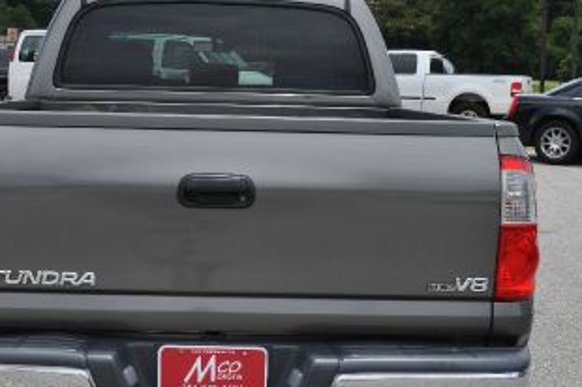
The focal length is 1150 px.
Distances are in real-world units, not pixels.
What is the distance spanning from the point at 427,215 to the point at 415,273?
0.60ft

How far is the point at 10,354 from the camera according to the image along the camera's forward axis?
342 centimetres

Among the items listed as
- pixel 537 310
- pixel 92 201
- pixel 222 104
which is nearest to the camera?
pixel 92 201

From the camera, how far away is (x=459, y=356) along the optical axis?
3.57 m

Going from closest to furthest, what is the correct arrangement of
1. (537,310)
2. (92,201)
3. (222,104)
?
(92,201) < (222,104) < (537,310)

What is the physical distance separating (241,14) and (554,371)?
2766 millimetres

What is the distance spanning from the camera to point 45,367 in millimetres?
3409

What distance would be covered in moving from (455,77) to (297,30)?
70.4 feet

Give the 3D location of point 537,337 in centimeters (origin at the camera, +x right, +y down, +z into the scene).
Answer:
(154, 90, 725)

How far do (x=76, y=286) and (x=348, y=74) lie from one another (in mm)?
2083

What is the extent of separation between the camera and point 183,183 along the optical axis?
3.48 m

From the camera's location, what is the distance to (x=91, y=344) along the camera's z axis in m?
3.48

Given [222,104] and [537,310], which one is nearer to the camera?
[222,104]

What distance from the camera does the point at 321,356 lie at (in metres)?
3.49

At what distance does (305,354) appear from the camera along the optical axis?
3.51m

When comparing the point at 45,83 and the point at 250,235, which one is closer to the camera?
the point at 250,235

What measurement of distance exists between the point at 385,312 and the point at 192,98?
1824 mm

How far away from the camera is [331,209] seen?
352 cm

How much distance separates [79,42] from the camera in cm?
513

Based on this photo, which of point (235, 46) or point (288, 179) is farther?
point (235, 46)

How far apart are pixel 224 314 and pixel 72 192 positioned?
593 mm

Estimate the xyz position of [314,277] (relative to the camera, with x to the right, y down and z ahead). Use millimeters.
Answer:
(72, 257, 3543)

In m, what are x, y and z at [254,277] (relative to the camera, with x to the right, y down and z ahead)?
(-0.11, 0.26, 3.52)
